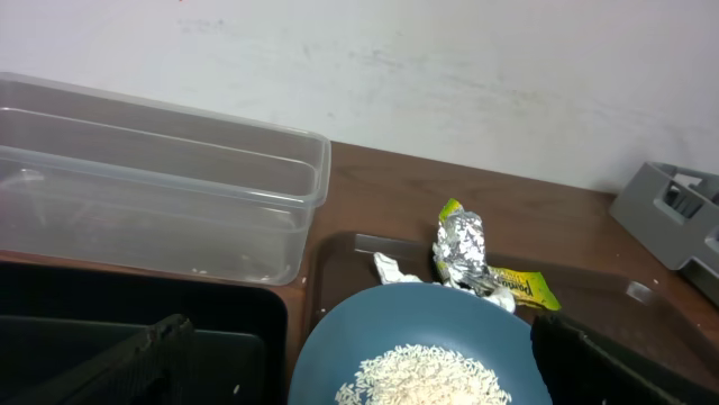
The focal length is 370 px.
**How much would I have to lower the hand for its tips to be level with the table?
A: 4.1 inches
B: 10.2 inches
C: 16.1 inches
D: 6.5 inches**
D: 6.5 inches

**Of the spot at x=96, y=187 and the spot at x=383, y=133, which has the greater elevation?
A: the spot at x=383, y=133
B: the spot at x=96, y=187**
B: the spot at x=96, y=187

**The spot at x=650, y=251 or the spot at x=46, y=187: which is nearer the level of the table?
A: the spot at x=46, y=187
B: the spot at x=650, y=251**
B: the spot at x=650, y=251

